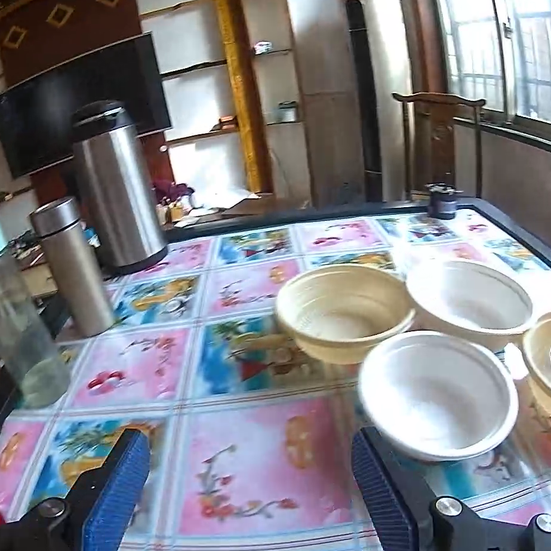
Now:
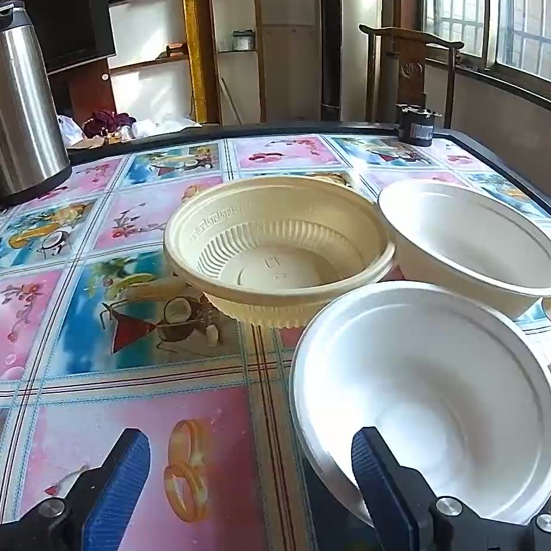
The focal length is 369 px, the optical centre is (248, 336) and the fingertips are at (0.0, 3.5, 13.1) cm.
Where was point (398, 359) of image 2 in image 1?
[419, 378]
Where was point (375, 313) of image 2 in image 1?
[403, 350]
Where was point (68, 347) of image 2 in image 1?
[208, 379]
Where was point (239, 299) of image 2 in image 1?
[323, 344]
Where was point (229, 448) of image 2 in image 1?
[322, 430]
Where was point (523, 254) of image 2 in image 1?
[510, 305]
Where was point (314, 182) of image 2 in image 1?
[365, 269]
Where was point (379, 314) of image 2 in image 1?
[406, 351]
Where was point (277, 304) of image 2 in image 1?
[346, 347]
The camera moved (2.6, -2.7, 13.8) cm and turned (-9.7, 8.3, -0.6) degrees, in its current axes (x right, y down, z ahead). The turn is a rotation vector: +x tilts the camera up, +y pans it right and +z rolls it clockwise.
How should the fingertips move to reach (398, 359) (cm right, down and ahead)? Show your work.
In image 1: (419, 378)
Lens distortion: too large to triangulate
Depth by eye ≈ 17.5 cm
Right of the camera ≈ 7.6 cm
Down from the camera ≈ 1.2 cm
Offset = (right, down, depth) - fingertips = (7.6, 1.2, 17.5) - (0.0, 3.5, 13.1) = (7.6, -2.3, 4.4) cm
If I closed now, would that point be between the fingertips? no
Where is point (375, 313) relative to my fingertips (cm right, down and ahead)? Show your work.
In image 1: (403, 350)
Lens distortion: too large to triangulate
Depth by eye ≈ 17.0 cm
Right of the camera ≈ 6.1 cm
Down from the camera ≈ -1.1 cm
Offset = (right, down, depth) - fingertips = (6.1, -1.1, 17.0) - (0.0, 3.5, 13.1) = (6.1, -4.6, 3.9) cm
If I closed now, would that point be between the fingertips? no
